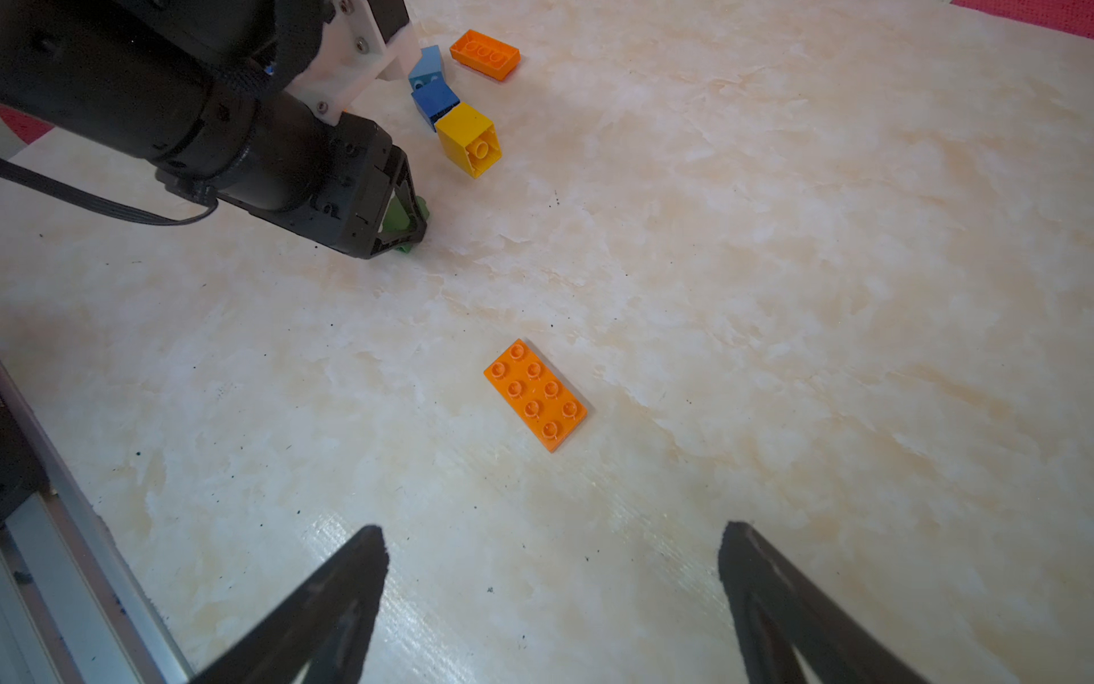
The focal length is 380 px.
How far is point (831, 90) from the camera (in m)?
0.327
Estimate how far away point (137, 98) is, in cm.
12.1
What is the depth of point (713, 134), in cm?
31.9
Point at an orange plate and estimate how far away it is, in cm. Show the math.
Location: (545, 404)
Opposite edges: (499, 356), (570, 432)
Apparent size = √((570 - 499)² + (432 - 356)²) = 104 px
Real size ≈ 6.4 cm
Distance = focal length · real size / apparent size = 380 · 6.4 / 104 = 23.4 cm
